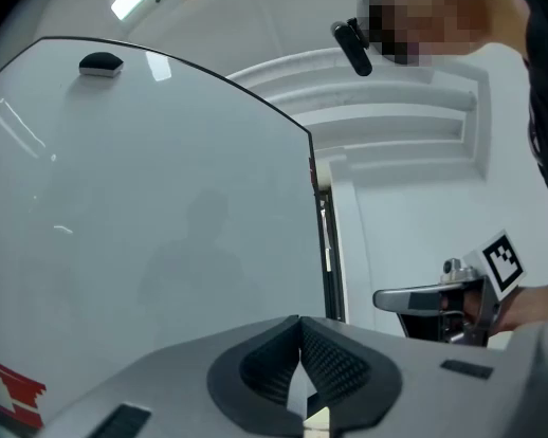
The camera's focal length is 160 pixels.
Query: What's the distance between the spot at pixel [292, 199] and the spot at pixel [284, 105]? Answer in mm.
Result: 694mm
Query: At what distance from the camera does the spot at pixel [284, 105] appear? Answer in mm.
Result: 810mm
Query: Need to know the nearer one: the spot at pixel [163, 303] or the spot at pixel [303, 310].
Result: The spot at pixel [163, 303]
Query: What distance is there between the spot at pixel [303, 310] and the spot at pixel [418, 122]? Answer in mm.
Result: 1265mm
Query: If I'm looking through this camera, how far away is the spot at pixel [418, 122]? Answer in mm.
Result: 712mm
